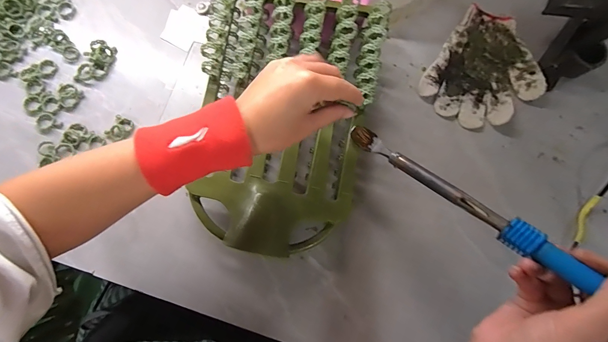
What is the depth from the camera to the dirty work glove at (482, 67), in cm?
45.6
